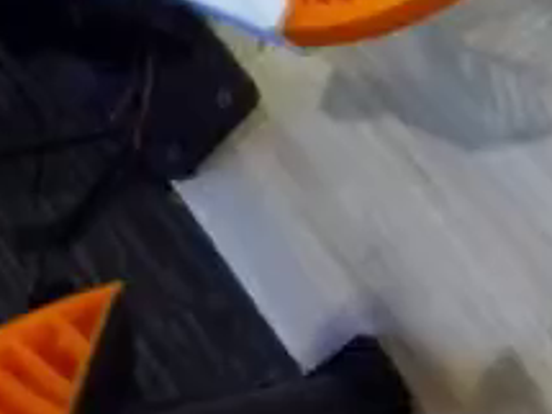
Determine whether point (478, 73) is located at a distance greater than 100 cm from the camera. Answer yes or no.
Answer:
No
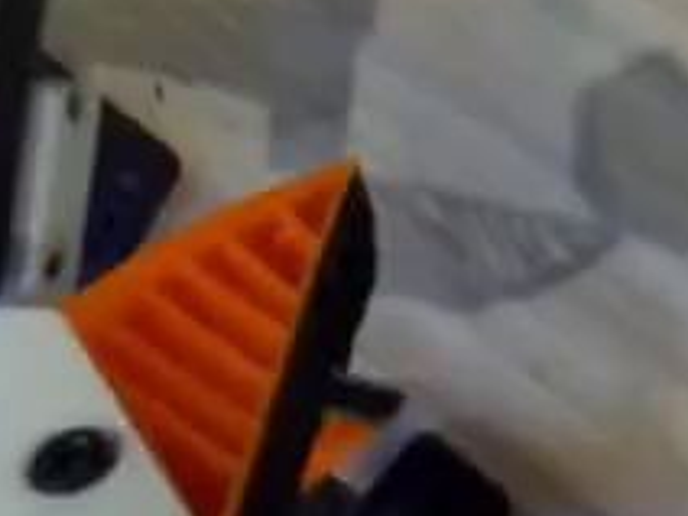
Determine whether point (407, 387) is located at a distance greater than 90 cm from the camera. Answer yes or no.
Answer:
No
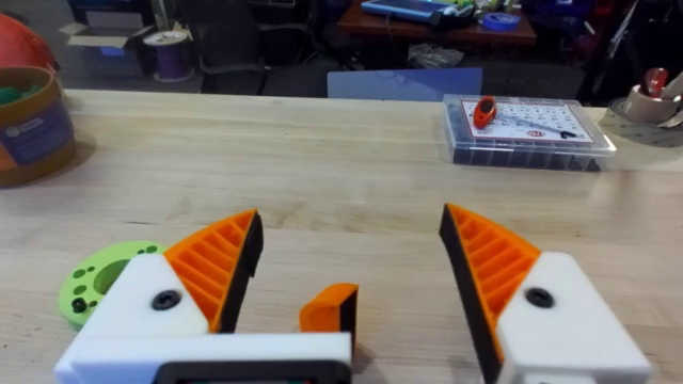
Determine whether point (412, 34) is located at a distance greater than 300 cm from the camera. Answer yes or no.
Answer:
No
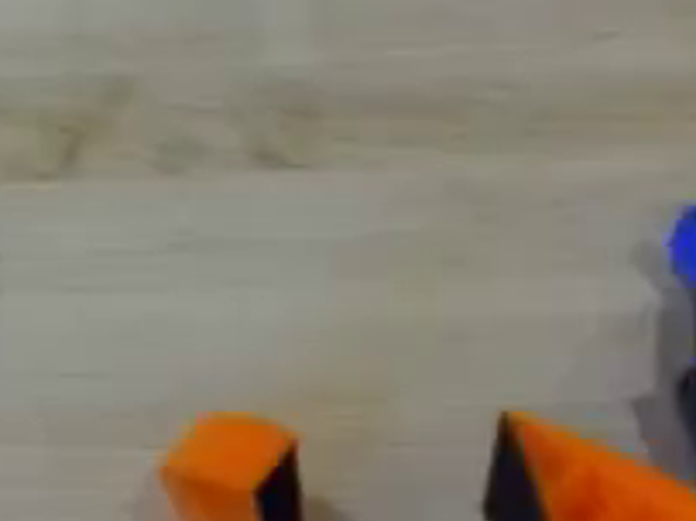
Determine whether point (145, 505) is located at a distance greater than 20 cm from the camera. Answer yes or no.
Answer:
Yes
